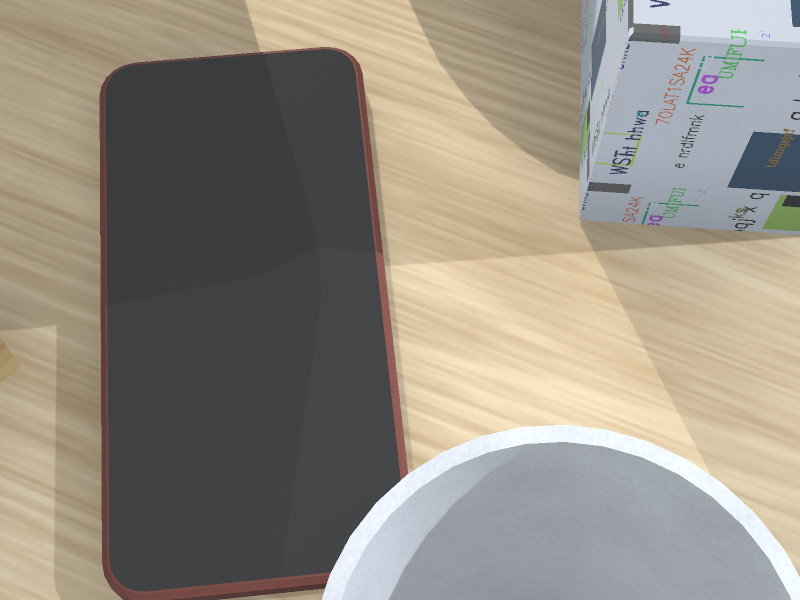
the spot at <633, 44> vs the phone at <240, 324> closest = spot at <633, 44>
the spot at <104, 114> depth from viewpoint (m) = 0.335
depth at the spot at <187, 252> (m) = 0.317
the spot at <374, 488> distance from the phone at <240, 324> (m) = 0.053
the spot at <209, 138> camera range (m) = 0.332
